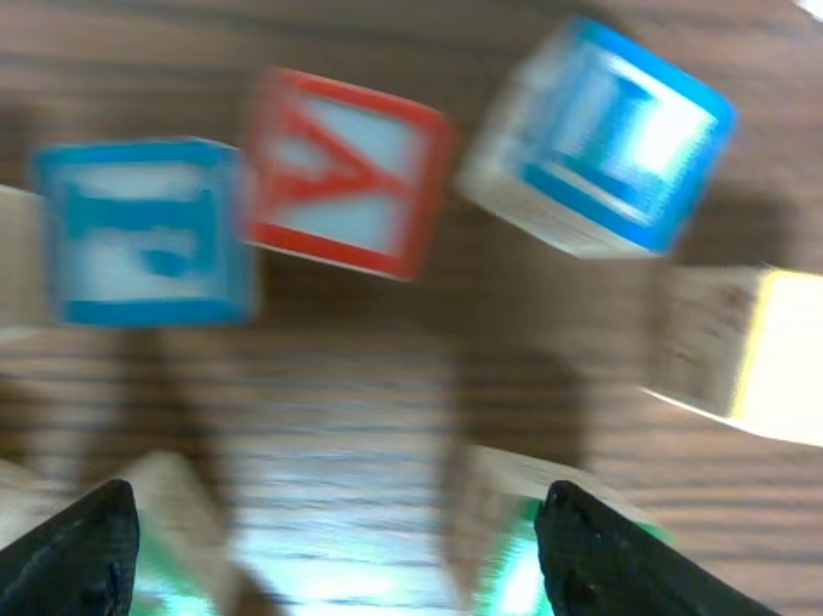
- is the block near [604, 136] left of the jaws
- No.
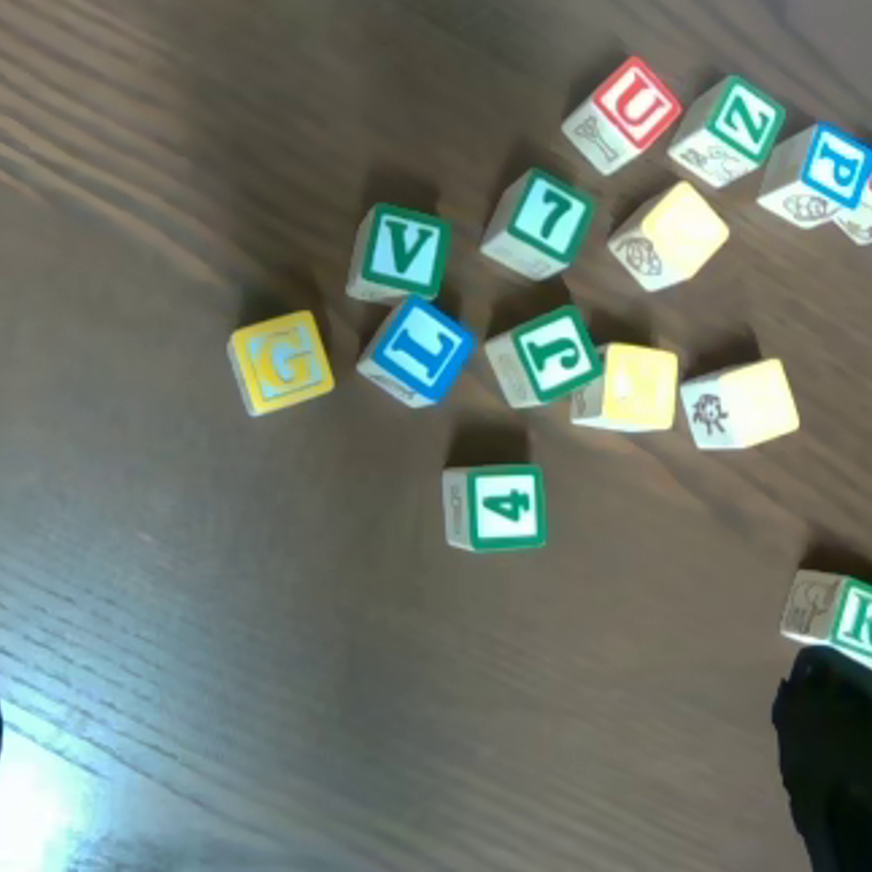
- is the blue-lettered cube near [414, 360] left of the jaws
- No.
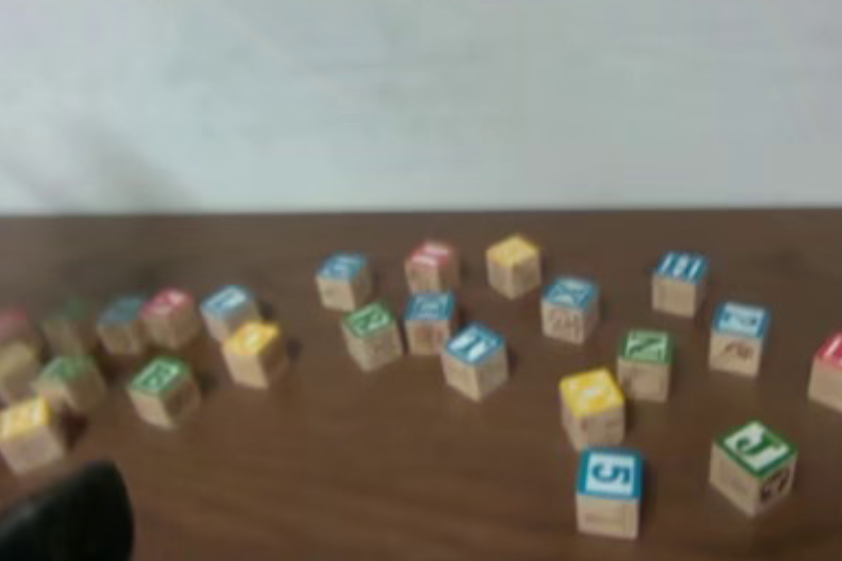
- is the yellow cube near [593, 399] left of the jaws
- No.
